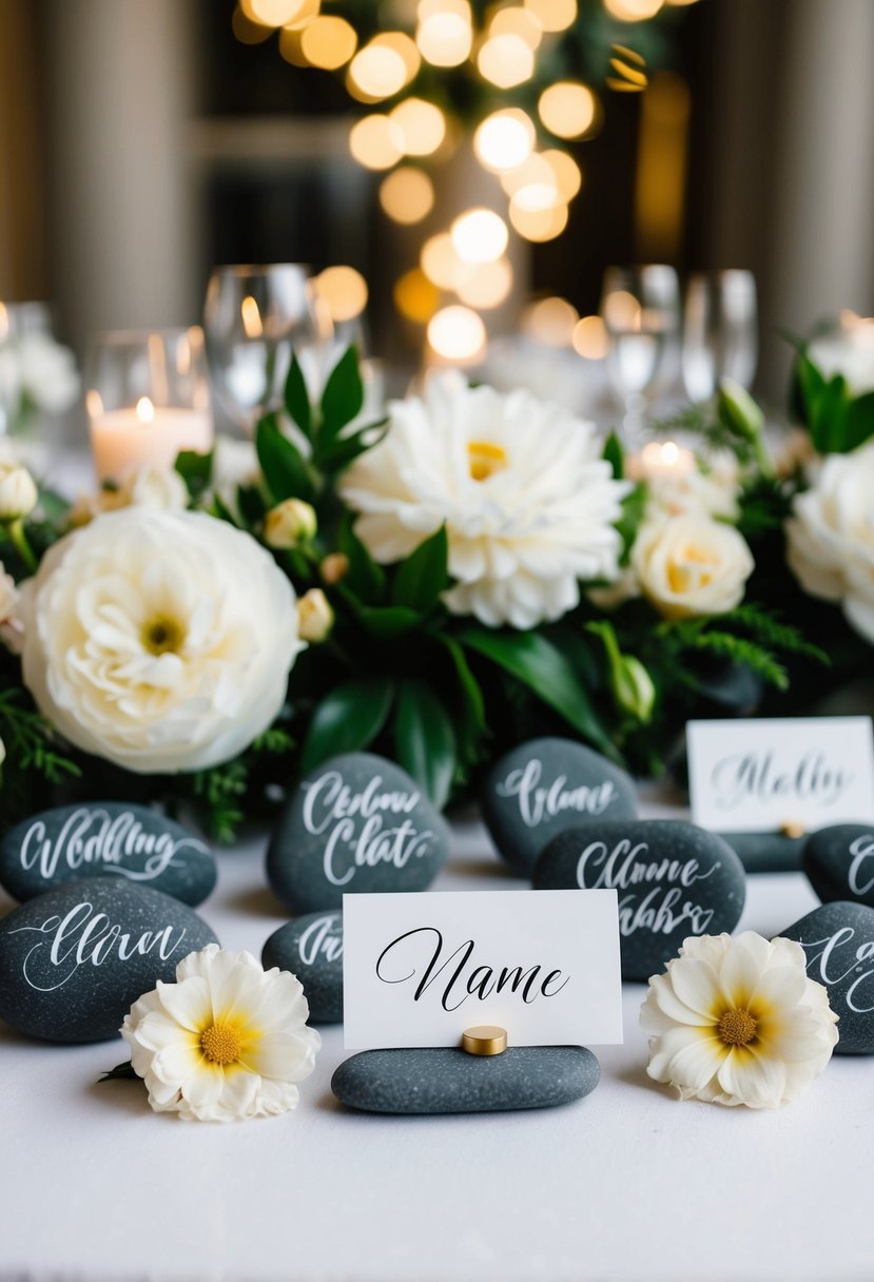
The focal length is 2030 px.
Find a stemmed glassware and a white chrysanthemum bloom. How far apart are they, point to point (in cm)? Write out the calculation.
Stemmed glassware: pixel (261, 334), depth ≈ 110.7 cm
White chrysanthemum bloom: pixel (492, 498), depth ≈ 84.4 cm
Offset across the image ≈ 16.0 cm
Depth offset = 110.7 − 84.4 = 26.3 cm
Distance = √(offset across the image² + depth offset²) = √(16.0² + 26.3²) = 30.8 cm
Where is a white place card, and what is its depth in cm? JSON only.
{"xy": [482, 967], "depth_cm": 71.1}
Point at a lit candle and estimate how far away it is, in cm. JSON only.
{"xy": [143, 436], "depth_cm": 98.2}
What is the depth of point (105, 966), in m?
0.72
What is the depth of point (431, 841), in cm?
81.9
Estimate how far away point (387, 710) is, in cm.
87.3
